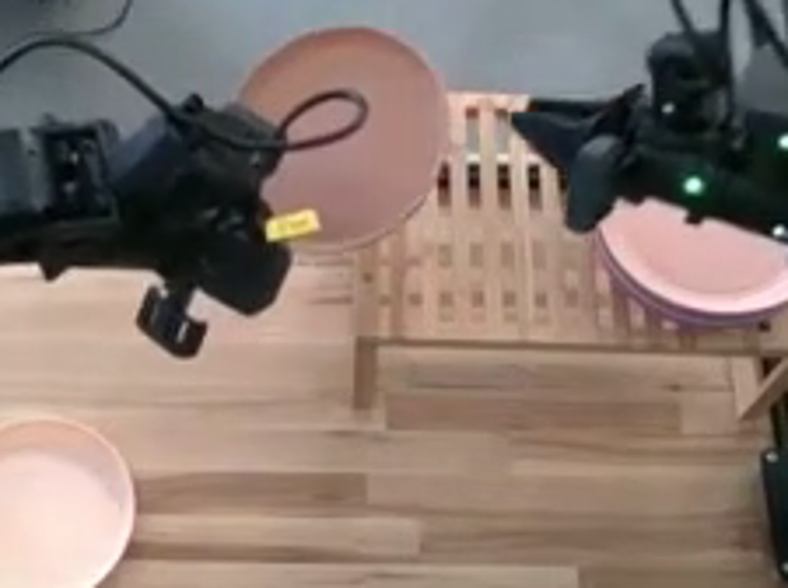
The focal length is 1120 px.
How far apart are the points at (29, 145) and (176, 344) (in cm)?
20.3
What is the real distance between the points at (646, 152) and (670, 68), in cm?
6.3
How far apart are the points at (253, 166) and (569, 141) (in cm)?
21.4
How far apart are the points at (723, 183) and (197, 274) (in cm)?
34.6
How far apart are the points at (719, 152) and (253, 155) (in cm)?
30.2
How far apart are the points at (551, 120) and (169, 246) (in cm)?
27.0
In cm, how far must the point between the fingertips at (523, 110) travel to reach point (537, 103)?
1.3
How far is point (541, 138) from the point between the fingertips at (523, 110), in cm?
3.5
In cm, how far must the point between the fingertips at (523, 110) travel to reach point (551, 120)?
4.1
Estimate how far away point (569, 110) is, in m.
0.78
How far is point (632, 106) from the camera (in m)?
0.77
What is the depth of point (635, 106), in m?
0.76
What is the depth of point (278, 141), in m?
0.76
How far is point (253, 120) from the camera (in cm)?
76.5
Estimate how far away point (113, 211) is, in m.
0.67
